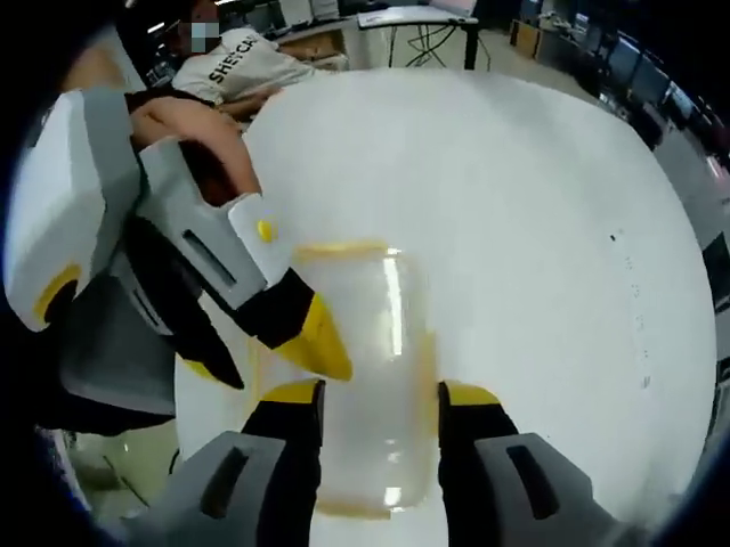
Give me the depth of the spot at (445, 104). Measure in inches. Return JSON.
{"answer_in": 13.0}
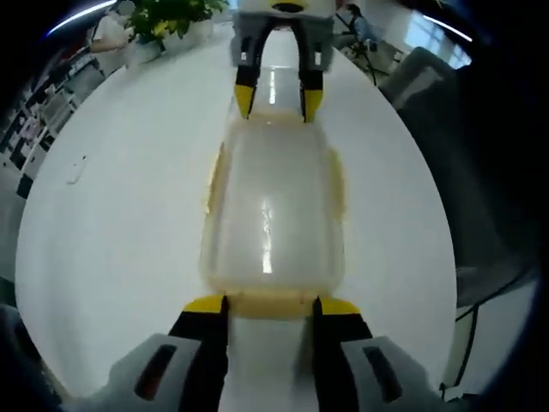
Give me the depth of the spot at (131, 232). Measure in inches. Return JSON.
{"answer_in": 5.5}
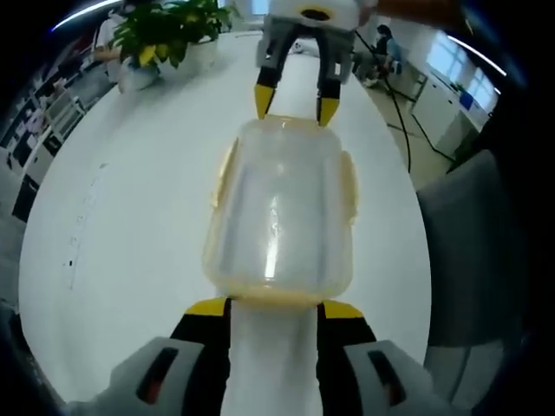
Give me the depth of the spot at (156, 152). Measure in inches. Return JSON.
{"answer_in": 10.1}
